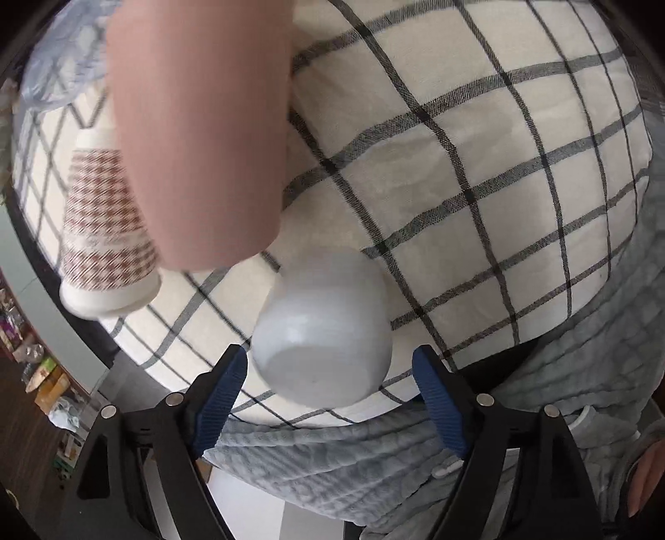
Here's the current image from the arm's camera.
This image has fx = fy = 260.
I'm wondering whether the white cup at (x=322, y=340) is less wide than 30 millimeters.
1: Yes
2: No
2
The length of the white cup at (x=322, y=340) is what?
1: 365 millimeters
2: 79 millimeters
3: 170 millimeters
2
